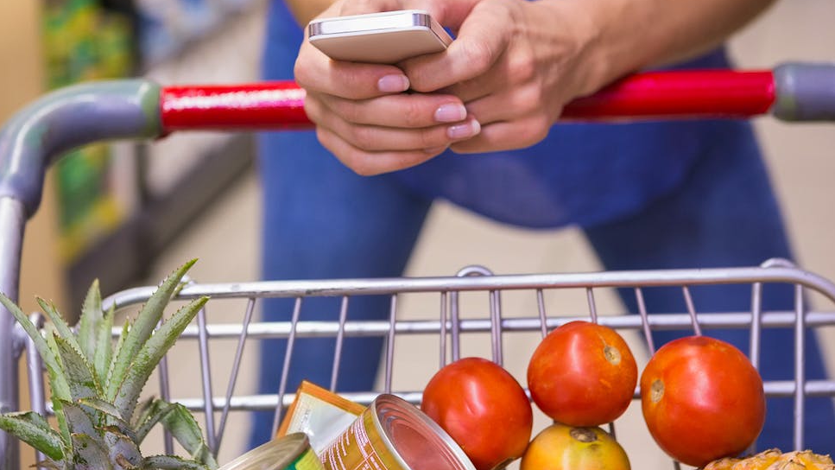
point 313,360 depth (from camera) (m)	1.261
front-most of the white smartphone, the red handle grip	white smartphone
the tomato at pixel 701,400 range from camera (m)	0.886
point 488,188 depth (m)	1.250
